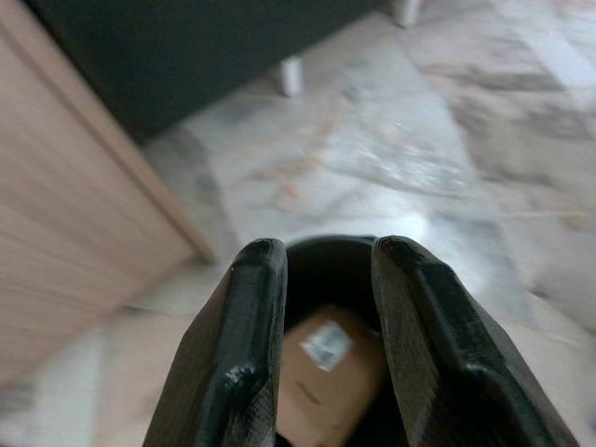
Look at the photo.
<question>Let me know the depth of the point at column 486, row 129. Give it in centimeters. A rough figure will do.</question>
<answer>90 cm</answer>
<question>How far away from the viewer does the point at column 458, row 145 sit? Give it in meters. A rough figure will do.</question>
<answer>0.89 m</answer>
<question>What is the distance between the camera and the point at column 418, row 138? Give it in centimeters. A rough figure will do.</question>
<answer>90 cm</answer>
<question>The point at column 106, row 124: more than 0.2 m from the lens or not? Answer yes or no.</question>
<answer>yes</answer>
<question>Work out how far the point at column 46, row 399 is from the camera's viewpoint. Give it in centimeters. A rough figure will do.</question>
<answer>75 cm</answer>
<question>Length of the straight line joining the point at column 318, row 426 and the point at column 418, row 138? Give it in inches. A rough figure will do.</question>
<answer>27 in</answer>
